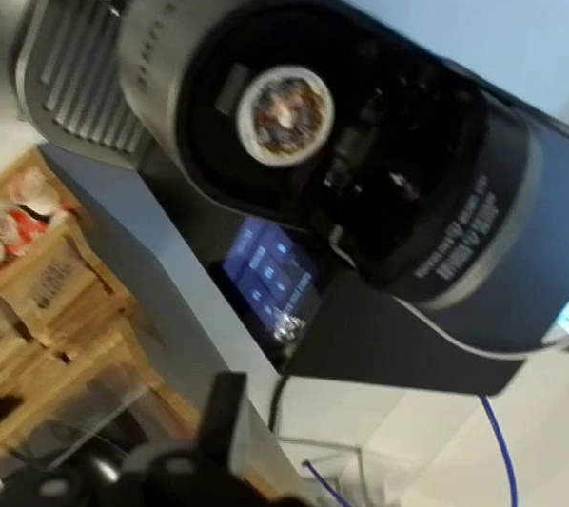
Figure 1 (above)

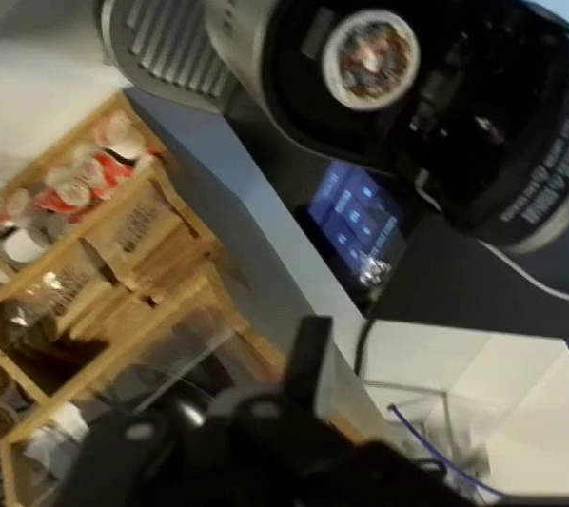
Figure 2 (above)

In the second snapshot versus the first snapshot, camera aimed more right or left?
Left.
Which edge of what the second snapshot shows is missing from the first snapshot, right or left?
Left.
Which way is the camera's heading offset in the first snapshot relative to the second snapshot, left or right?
Right.
